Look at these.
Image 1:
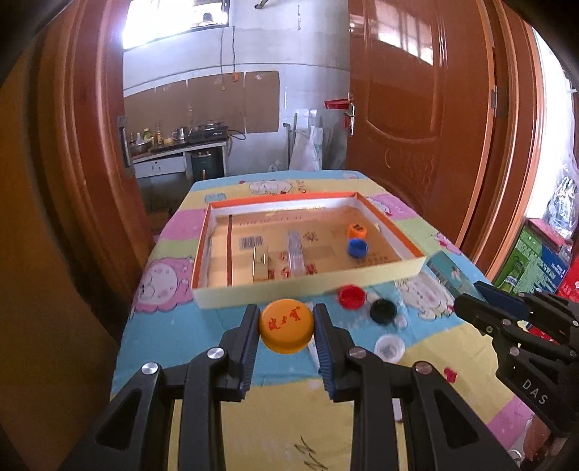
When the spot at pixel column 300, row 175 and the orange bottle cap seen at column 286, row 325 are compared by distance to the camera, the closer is the orange bottle cap seen at column 286, row 325.
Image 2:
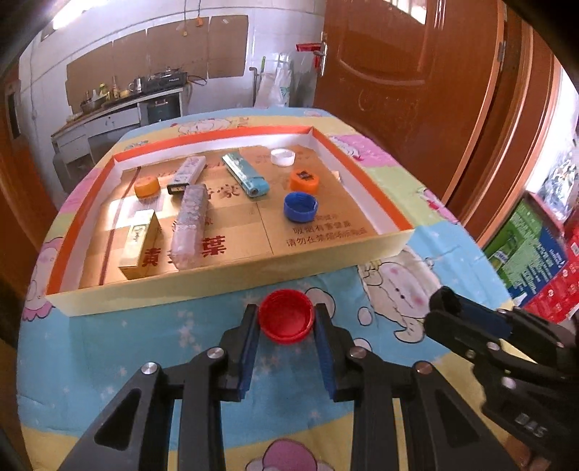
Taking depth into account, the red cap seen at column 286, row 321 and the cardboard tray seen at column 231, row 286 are 45 mm apart.
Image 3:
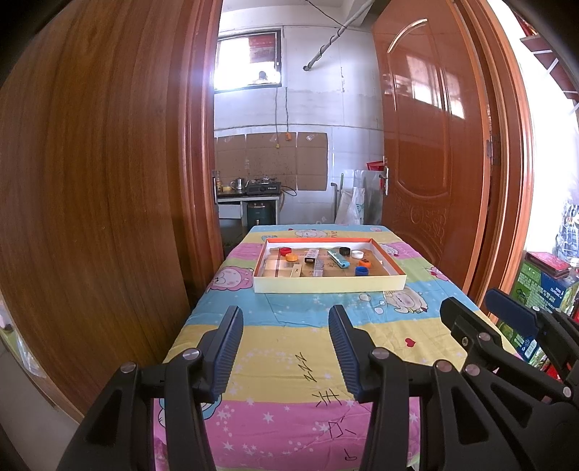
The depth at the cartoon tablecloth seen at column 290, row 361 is 252 mm.
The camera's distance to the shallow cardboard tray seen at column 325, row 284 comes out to 398 mm.
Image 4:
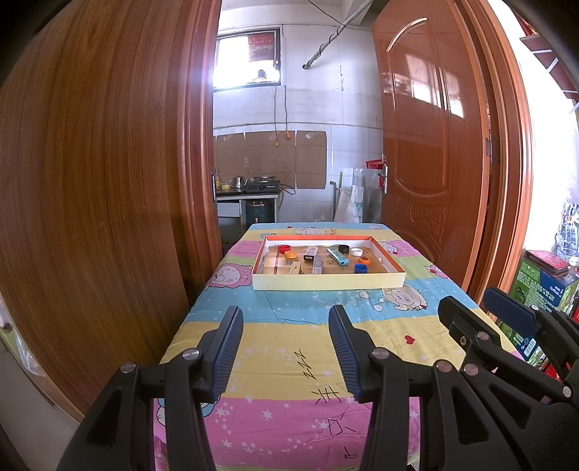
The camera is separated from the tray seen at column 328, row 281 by 397 mm.
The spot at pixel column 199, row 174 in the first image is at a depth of 1699 mm.
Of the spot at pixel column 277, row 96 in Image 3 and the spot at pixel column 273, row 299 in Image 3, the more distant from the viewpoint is the spot at pixel column 277, row 96 in Image 3.
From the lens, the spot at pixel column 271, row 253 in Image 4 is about 567 mm away.
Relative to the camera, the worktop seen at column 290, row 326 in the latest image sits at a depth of 312 mm.
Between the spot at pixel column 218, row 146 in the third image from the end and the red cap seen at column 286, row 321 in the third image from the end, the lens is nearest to the red cap seen at column 286, row 321 in the third image from the end.
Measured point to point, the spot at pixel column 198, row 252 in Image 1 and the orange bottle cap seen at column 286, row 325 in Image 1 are 200 mm apart.
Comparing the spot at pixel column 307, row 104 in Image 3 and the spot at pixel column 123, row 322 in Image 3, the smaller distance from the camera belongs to the spot at pixel column 123, row 322 in Image 3.
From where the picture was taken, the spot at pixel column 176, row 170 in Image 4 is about 363 mm away.
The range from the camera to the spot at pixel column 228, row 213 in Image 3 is 1989 mm.
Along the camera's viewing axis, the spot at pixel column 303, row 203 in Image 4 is 2408 mm out.
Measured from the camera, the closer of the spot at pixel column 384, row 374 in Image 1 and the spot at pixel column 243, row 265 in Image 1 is the spot at pixel column 384, row 374 in Image 1.
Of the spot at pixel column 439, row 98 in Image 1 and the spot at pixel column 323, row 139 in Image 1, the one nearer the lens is the spot at pixel column 439, row 98 in Image 1.
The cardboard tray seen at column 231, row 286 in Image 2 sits 140 mm from the camera.
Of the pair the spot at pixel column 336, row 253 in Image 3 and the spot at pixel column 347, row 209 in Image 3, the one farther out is the spot at pixel column 347, row 209 in Image 3.
